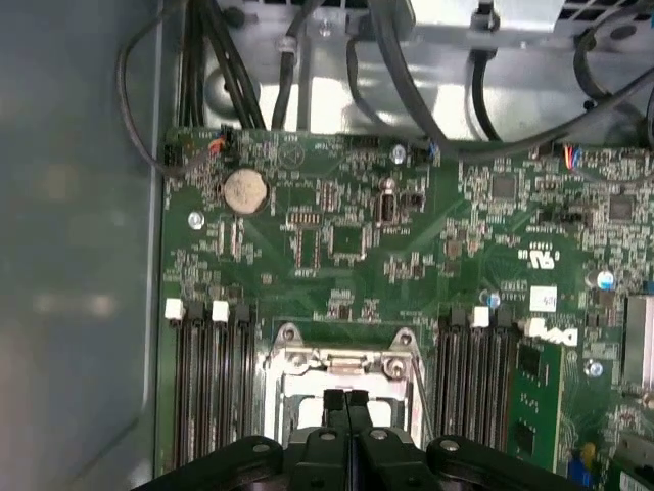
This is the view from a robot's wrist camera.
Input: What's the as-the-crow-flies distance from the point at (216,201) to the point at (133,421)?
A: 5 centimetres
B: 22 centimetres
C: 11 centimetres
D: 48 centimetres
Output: C
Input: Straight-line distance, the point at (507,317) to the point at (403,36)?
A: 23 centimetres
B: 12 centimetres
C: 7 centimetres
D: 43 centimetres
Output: B
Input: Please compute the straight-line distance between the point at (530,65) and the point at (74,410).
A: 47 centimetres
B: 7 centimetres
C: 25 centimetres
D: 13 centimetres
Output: C
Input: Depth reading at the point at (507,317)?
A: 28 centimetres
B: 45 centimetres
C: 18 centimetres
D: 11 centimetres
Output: C
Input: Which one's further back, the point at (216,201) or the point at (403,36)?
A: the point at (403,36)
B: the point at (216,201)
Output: B
